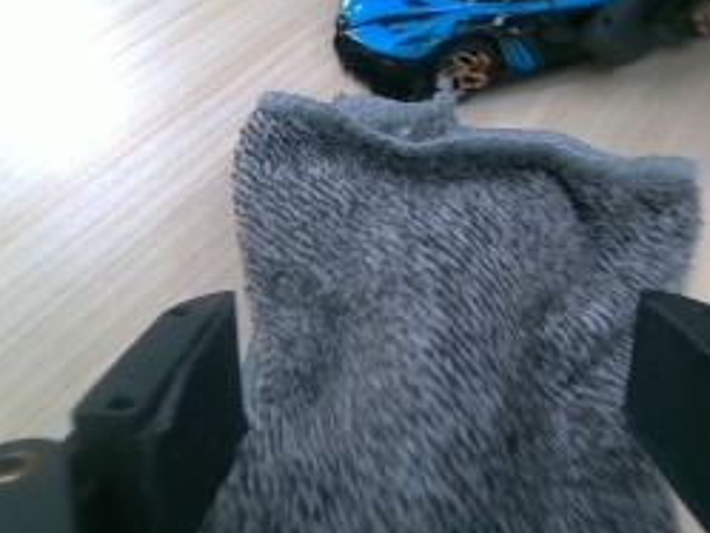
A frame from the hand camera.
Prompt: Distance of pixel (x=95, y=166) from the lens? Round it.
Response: approx. 0.19 m

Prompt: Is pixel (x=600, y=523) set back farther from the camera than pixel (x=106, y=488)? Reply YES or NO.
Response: YES

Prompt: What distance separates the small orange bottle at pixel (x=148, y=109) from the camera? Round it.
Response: not in the image

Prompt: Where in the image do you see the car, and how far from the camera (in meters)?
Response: (x=483, y=9), 0.20 m

